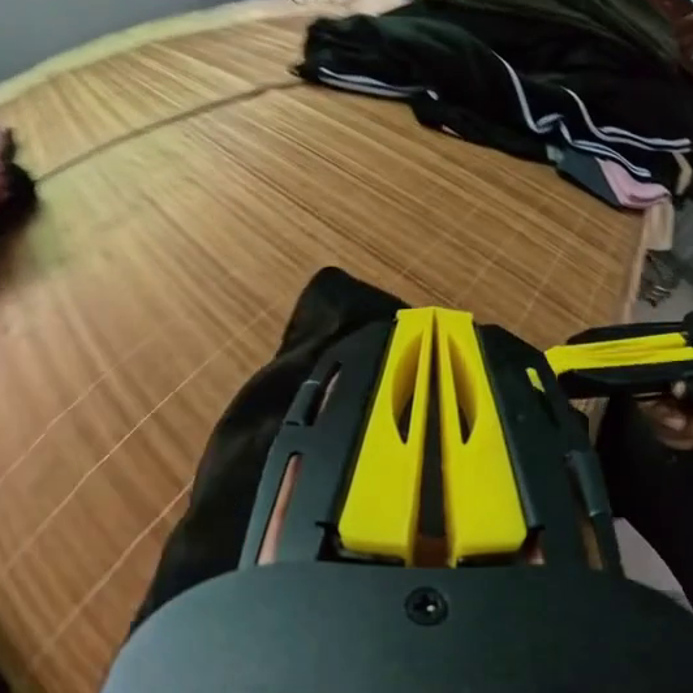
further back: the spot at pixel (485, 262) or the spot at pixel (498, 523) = The spot at pixel (485, 262)
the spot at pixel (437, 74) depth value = 594 mm
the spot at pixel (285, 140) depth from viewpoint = 513 mm
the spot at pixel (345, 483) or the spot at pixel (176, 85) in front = The spot at pixel (345, 483)
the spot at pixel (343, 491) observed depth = 73 mm
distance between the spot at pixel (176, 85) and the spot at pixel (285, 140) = 361 mm
